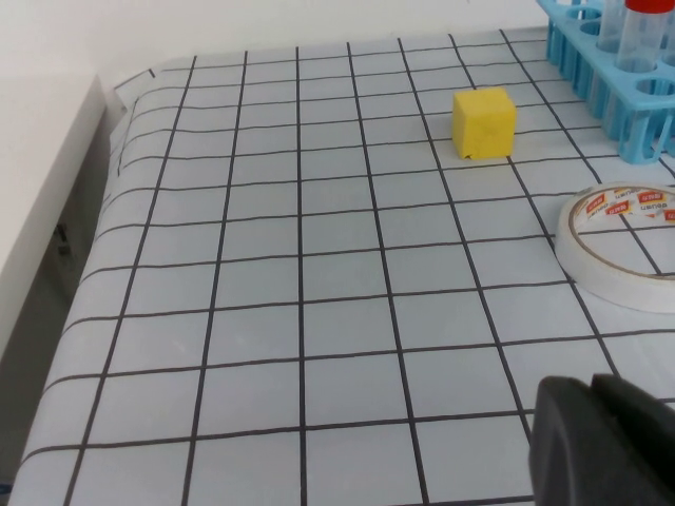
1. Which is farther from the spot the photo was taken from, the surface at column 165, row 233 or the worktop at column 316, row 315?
the surface at column 165, row 233
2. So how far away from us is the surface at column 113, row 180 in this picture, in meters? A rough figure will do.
0.49 m
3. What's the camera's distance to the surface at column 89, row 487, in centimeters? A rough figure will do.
27 cm
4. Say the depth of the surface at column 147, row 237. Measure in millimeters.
407 mm
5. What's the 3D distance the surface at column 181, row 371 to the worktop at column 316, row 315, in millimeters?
75 mm
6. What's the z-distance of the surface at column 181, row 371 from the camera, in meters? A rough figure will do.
0.32 m
